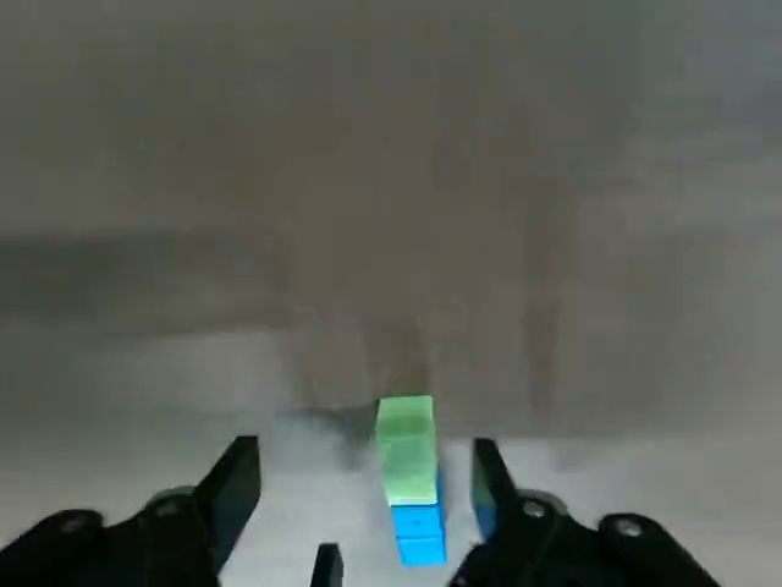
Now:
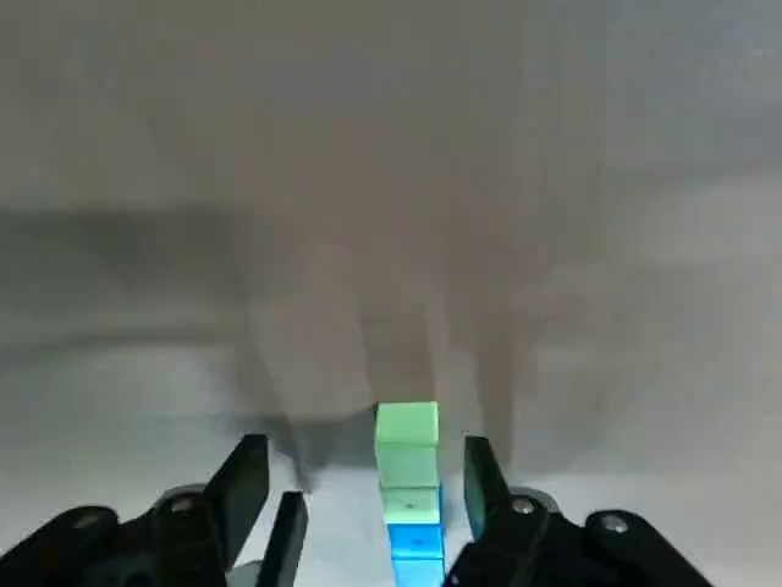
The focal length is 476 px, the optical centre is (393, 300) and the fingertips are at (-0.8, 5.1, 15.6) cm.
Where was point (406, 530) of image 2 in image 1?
[406, 511]
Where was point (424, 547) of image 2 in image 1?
[424, 526]
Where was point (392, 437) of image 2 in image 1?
[392, 427]
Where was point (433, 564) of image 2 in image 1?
[432, 542]
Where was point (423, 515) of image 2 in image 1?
[422, 497]
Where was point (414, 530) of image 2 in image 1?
[414, 510]
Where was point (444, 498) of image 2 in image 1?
[443, 481]
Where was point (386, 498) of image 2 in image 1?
[388, 478]
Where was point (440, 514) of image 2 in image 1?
[438, 495]
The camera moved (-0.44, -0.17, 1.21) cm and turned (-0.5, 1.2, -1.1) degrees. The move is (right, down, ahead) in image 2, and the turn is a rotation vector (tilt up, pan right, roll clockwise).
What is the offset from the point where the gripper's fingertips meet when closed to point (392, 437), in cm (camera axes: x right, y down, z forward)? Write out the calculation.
Match in image 1: (392, 427)
Lens distortion: small
Without the rotation = (392, 427) rotated by (0.5, -1.2, 1.1) degrees = (380, 422)
Shift in y = 422 - 437 = -15 px
Pixels from centre = 422 - 300 = 122 px
Depth = (focal length * move down - pixels from centre * move ahead) / shift = (476 * (-0.17) - 122 * 1.21) / (-15) = (-80.92 - 147.62) / (-15) = -228.54 / (-15) = 15.2 cm
Right of the camera = (x - centre x) * depth / focal length = (392 - 393) * 15.2 / 476 = 0.0 cm
Down from the camera = (y - centre y) * depth / focal length = (437 - 300) * 15.2 / 476 = 4.4 cm
Offset = (right, down, depth) - fingertips = (0.0, 4.4, 15.2) - (-0.8, 5.1, 15.6) = (0.8, -0.7, -0.4) cm
Is that point where the fingertips would close? yes
